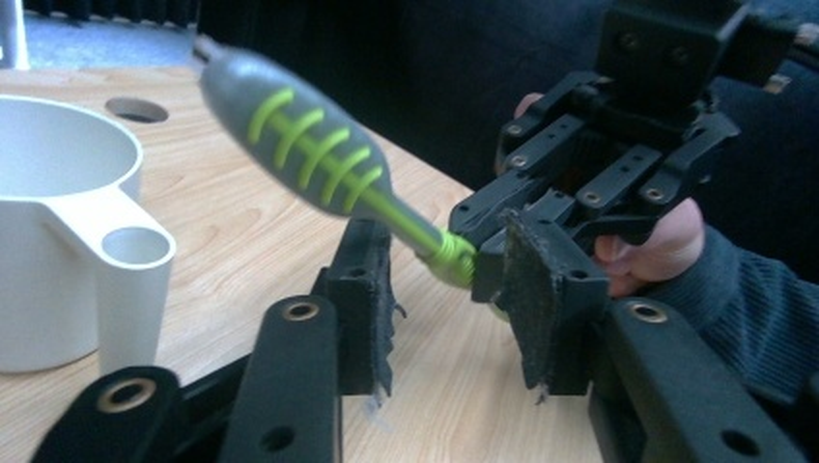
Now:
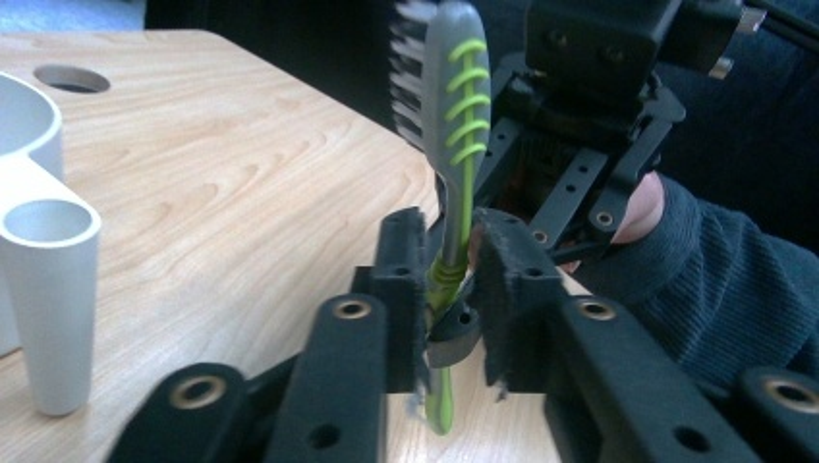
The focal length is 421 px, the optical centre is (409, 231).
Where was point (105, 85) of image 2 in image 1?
[163, 116]
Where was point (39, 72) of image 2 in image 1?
[108, 104]
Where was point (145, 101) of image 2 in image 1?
[198, 130]
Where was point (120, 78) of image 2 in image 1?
[177, 108]
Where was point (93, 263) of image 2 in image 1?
[166, 282]
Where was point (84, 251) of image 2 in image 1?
[160, 272]
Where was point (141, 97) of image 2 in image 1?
[195, 126]
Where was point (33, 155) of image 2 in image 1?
[122, 186]
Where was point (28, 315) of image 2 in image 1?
[110, 326]
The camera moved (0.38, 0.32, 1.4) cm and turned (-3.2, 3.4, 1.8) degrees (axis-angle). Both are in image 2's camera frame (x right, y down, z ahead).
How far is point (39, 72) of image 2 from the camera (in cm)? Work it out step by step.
Same point in image 1: (108, 104)
Lens distortion: small
With the camera's turn undone = (108, 104) rotated by (3.2, -3.4, -1.8) degrees = (58, 82)
Disparity in x = 58 - 39 = 19 px
Pixels from centre = 58 - 409 = -351 px
Depth = (focal length × move right - pixels from centre × move ahead) / disparity = (421 × 0.38 - (-351) × 1.4) / 19 = (159.98 - (-491.4)) / 19 = 651.38 / 19 = 34.3 cm
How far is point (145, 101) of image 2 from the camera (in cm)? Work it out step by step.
Same point in image 1: (198, 130)
Lens distortion: small
With the camera's turn undone = (198, 130) rotated by (3.2, -3.4, -1.8) degrees = (159, 108)
Disparity in x = 159 - 145 = 14 px
Pixels from centre = 159 - 409 = -250 px
Depth = (focal length × move right - pixels from centre × move ahead) / disparity = (421 × 0.38 - (-250) × 1.4) / 14 = (159.98 - (-350)) / 14 = 509.98 / 14 = 36.4 cm
